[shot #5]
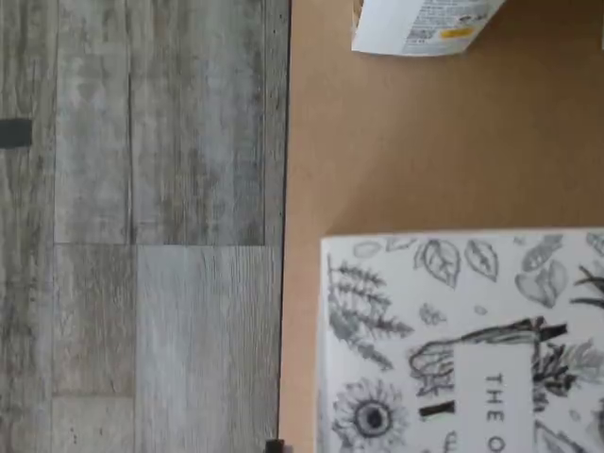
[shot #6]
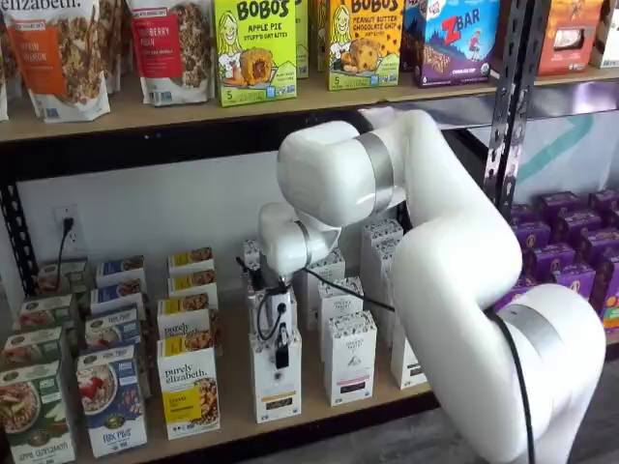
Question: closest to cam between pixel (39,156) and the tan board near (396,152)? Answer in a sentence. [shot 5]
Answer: Between pixel (39,156) and the tan board near (396,152), the one more in the foreground is the tan board near (396,152).

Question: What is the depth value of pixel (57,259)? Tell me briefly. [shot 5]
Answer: Pixel (57,259) has a depth from the camera of 37 cm.

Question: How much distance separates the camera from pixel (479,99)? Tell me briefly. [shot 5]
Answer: The distance between the lens and pixel (479,99) is 29 cm.

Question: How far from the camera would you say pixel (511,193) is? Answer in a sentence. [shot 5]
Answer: Seen from the camera, pixel (511,193) lies at a depth of 29 cm.

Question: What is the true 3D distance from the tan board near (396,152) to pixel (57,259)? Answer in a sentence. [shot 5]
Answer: Pixel (57,259) lies at a distance from the tan board near (396,152) of about 23 cm.

